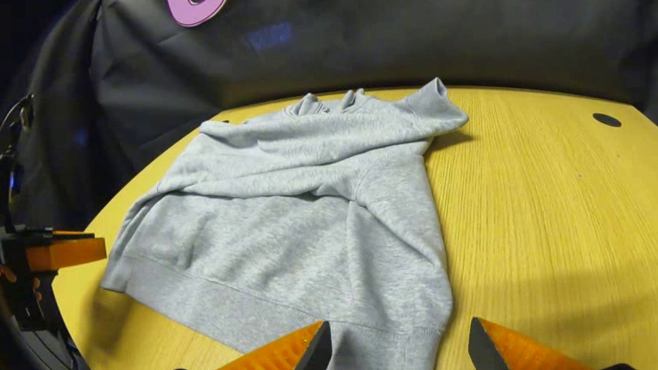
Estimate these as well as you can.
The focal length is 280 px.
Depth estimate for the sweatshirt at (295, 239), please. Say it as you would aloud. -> Twenty-five centimetres
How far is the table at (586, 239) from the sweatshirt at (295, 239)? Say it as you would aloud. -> Twenty-six centimetres
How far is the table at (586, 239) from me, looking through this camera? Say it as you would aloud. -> Fifteen centimetres
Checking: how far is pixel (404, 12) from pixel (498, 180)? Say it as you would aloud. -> Forty-six centimetres
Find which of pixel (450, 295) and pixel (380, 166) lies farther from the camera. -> Pixel (380, 166)
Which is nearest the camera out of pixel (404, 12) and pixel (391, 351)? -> Pixel (391, 351)
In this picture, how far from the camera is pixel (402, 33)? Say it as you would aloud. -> Forty-nine centimetres
